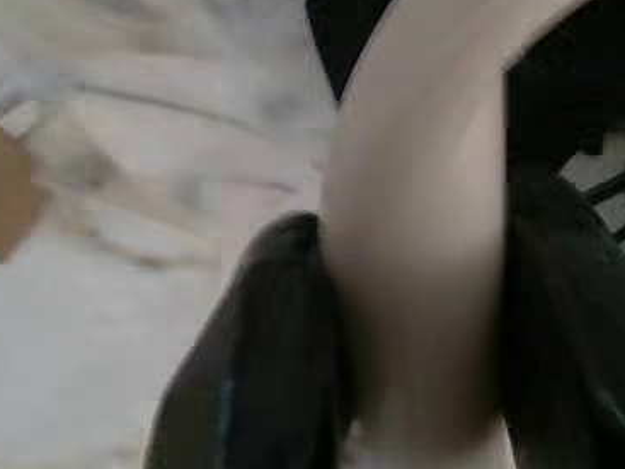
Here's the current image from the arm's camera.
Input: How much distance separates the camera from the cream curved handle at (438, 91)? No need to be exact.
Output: 6cm
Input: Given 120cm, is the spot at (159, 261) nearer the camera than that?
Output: yes
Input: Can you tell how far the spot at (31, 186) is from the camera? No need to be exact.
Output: 78cm
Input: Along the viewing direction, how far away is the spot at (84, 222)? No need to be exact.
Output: 80cm
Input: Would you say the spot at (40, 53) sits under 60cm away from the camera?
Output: no
